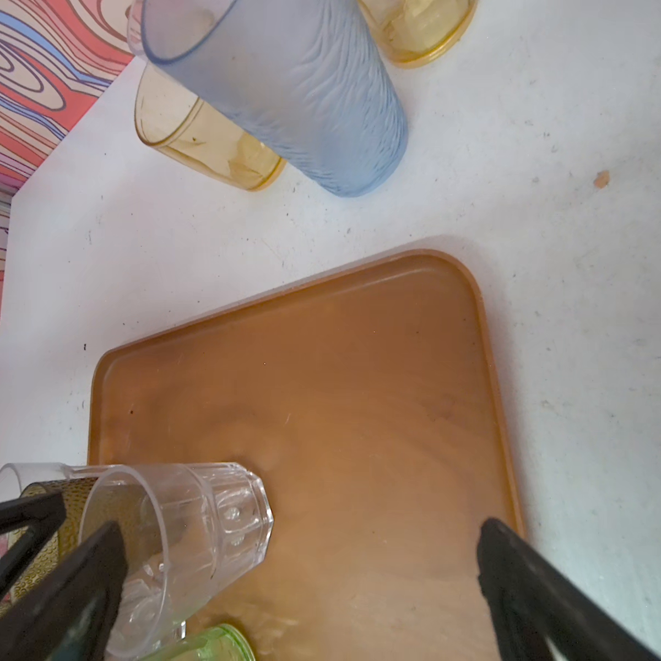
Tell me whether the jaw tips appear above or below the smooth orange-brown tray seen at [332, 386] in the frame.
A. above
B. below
B. below
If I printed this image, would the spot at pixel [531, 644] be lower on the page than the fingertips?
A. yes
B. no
A. yes
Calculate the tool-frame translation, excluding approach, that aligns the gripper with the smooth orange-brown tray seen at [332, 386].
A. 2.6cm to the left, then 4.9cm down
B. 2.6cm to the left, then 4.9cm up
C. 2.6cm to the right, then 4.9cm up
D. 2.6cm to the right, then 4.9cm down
D. 2.6cm to the right, then 4.9cm down
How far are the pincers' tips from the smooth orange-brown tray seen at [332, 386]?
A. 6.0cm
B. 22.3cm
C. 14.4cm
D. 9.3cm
C. 14.4cm
